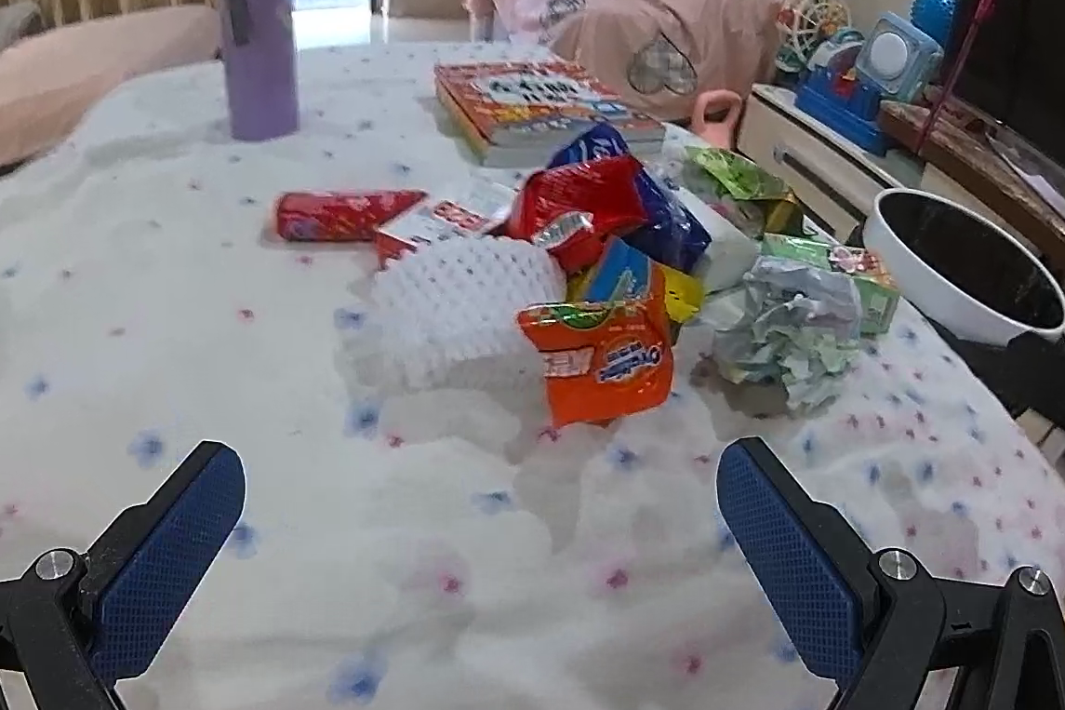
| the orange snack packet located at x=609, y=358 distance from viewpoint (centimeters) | 20.6 |
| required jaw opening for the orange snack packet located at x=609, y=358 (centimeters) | 4.9 |
